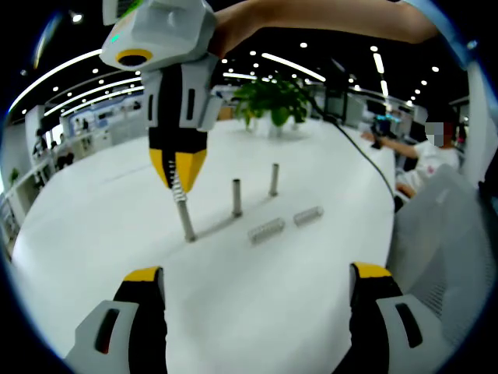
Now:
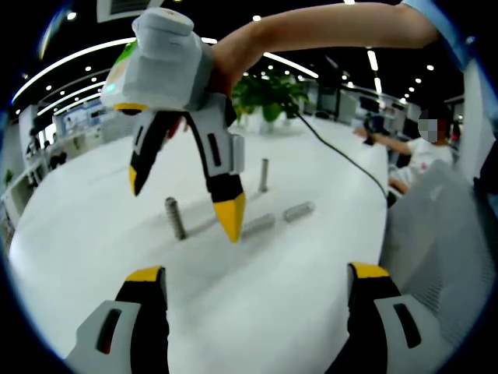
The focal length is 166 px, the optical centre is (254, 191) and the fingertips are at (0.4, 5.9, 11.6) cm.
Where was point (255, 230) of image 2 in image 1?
[265, 234]
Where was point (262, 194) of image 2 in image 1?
[272, 198]
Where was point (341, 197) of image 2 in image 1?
[348, 201]
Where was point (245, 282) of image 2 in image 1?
[253, 285]
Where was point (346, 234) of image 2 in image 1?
[353, 238]
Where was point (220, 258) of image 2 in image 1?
[228, 261]
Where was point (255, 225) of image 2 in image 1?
[265, 229]
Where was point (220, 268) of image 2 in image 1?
[228, 271]
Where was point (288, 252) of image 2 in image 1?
[296, 255]
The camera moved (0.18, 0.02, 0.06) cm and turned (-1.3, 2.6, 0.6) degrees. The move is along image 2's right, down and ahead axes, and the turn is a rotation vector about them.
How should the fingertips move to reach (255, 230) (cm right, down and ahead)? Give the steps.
Same point in image 1: (265, 234)
Lens distortion: small
Without the rotation = (265, 234) rotated by (1.3, -2.6, -0.6) degrees = (258, 230)
Parallax in x = 258 - 255 = 3 px, too small to triangulate
Depth: about 20.7 cm
Right of the camera: about 0.2 cm
Down from the camera: about 5.1 cm
Offset = (right, down, depth) - fingertips = (0.2, 5.1, 20.7) - (0.4, 5.9, 11.6) = (-0.2, -0.8, 9.1) cm
Between the fingers? no
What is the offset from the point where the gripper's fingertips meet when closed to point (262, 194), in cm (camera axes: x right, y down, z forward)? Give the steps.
Same point in image 1: (272, 198)
Lens distortion: small
Without the rotation = (272, 198) rotated by (1.3, -2.6, -0.6) degrees = (264, 194)
Parallax in x = 264 - 262 = 2 px, too small to triangulate
Depth: about 28.9 cm
Right of the camera = (x - centre x) * depth / focal length = (262 - 254) * 28.9 / 166 = 1.4 cm
Down from the camera = (y - centre y) * depth / focal length = (194 - 191) * 28.9 / 166 = 0.5 cm
Offset = (right, down, depth) - fingertips = (1.4, 0.5, 28.9) - (0.4, 5.9, 11.6) = (1.0, -5.4, 17.3) cm
Between the fingers? no
